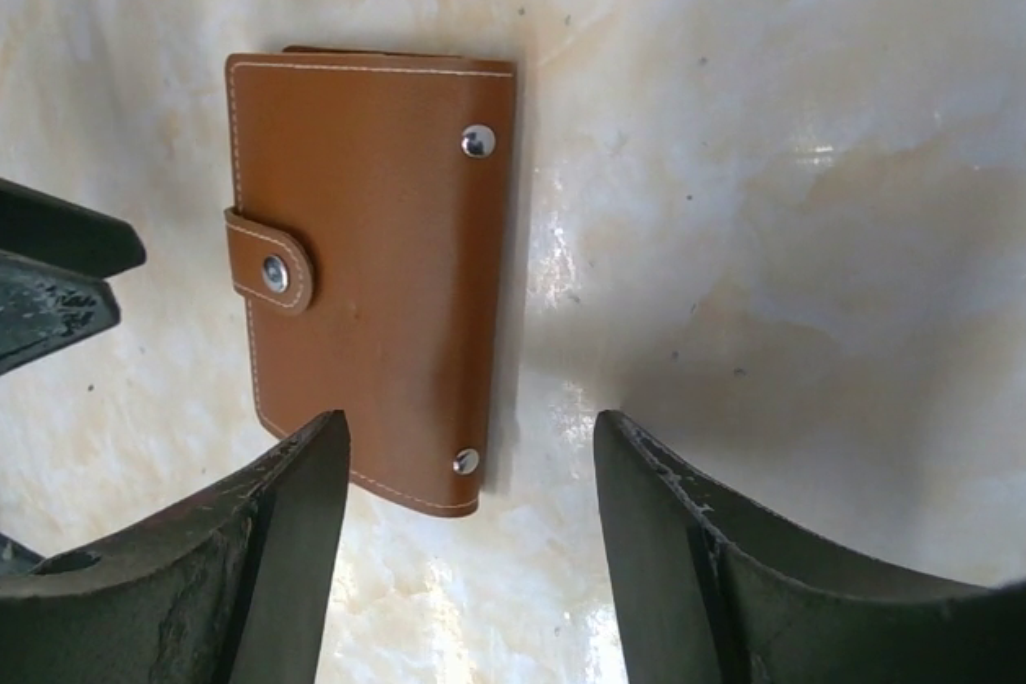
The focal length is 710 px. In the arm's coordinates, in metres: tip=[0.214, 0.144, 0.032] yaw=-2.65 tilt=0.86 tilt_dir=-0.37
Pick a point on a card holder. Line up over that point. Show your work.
Card holder: pixel (371, 134)
Spot straight below the gripper: (523, 398)
Offset right in the picture ≈ -0.029 m
Offset up in the picture ≈ 0.059 m
Picture right, in the arm's axes = (cos(yaw), sin(yaw)) = (cos(-2.65), sin(-2.65)) = (-0.882, -0.472)
Picture up, in the arm's axes = (-sin(yaw), cos(yaw)) = (0.472, -0.882)
Move = offset right × picture right + offset up × picture up = -0.029 × (-0.882, -0.472) + 0.059 × (0.472, -0.882) = (0.053, -0.038) m
New position = tip + move = (0.214, 0.144) + (0.053, -0.038) = (0.267, 0.106) m
Distance to move = √(0.053² + (-0.038)²) = 0.065 m
Lined up to begin with (within 0.02 m)? 0.065 ≥ 0.02, so no
